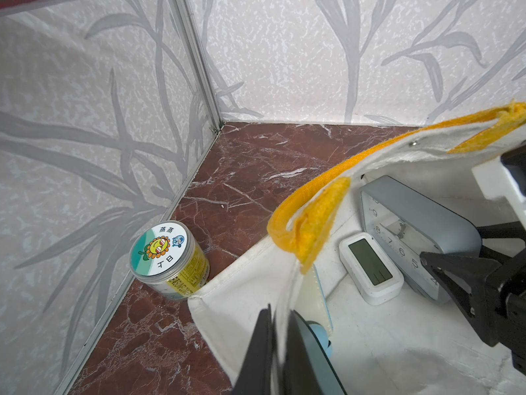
Q: Would the small white digital clock at (370, 263) be too wide for fingers opened to 10 cm?
A: Yes B: No
A: B
Q: left or right: which way should the grey alarm clock at (418, 219) move to be centred horizontally in the shot?
A: right B: left
A: B
Q: Give the horizontal direction the small white digital clock at (370, 263) has to move in to be centred in the image.
A: right B: left
A: B
